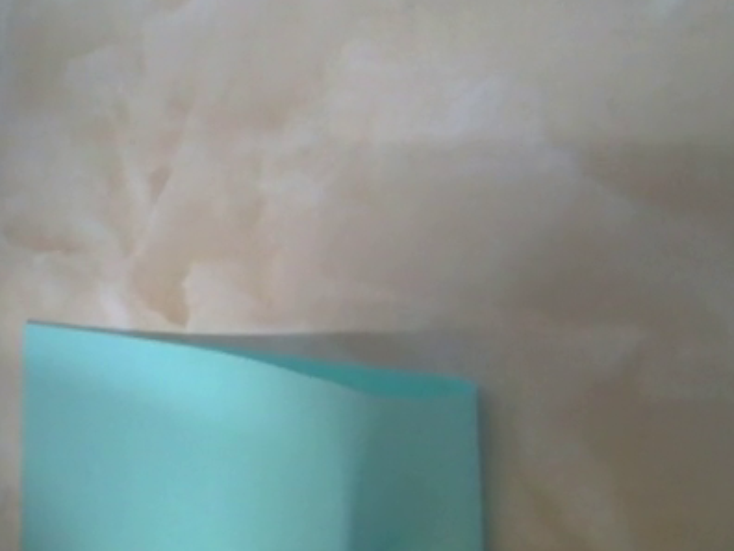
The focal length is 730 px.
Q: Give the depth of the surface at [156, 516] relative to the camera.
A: Its depth is about 4.6in.
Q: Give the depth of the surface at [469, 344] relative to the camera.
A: Its depth is about 3.5in.
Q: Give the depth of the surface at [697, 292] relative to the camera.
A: Its depth is about 3.0in.
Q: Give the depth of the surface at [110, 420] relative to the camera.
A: Its depth is about 4.8in.
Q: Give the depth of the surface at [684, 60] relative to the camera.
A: Its depth is about 3.0in.
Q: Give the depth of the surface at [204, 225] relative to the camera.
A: Its depth is about 4.4in.
